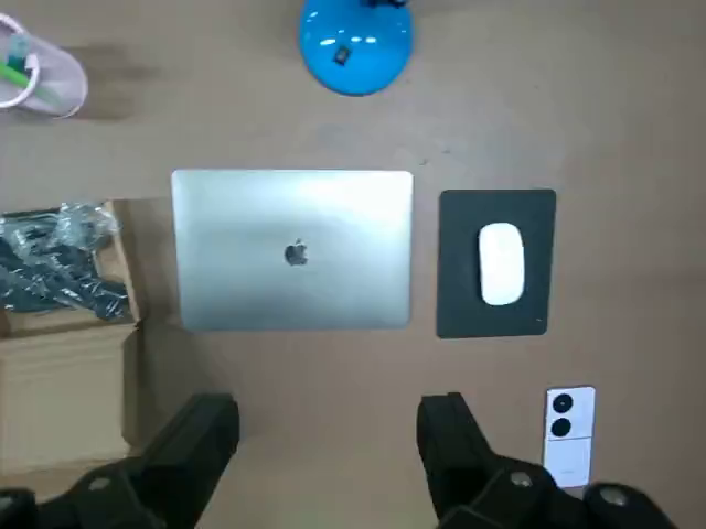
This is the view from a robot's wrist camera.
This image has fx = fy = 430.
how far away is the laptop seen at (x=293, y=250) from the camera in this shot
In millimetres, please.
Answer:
approx. 566mm
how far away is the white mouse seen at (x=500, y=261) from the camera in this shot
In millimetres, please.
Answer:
approx. 566mm
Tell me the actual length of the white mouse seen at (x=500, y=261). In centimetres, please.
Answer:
approx. 11.1cm
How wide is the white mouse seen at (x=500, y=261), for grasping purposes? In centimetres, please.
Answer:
approx. 5.9cm
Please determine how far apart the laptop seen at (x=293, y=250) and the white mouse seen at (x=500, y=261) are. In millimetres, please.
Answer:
approx. 274mm
